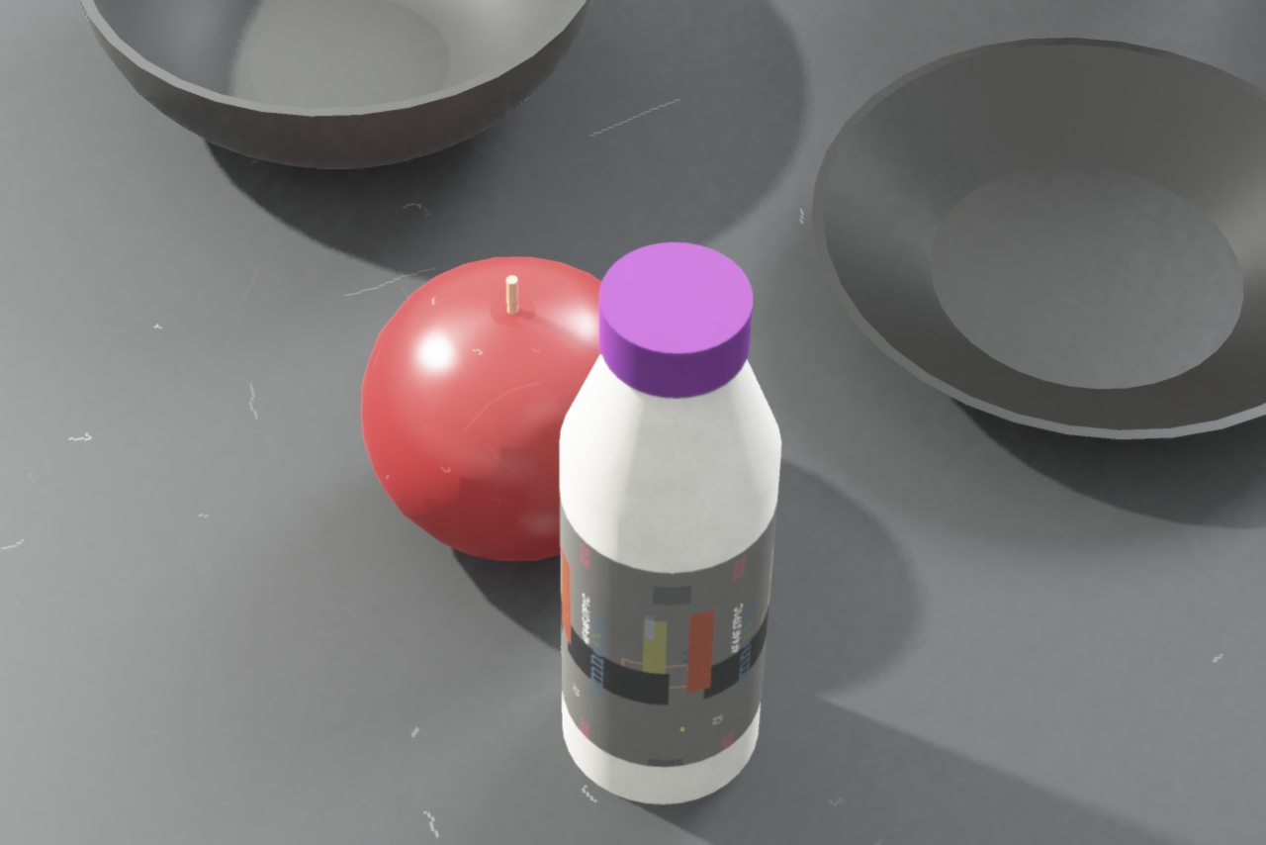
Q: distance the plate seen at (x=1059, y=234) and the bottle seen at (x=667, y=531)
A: about 0.232 m
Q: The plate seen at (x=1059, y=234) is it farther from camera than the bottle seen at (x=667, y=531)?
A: yes
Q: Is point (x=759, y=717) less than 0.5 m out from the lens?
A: no
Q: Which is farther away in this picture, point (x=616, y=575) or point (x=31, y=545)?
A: point (x=31, y=545)
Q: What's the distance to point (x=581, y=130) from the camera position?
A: about 0.785 m
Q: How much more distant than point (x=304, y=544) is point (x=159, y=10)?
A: about 0.106 m
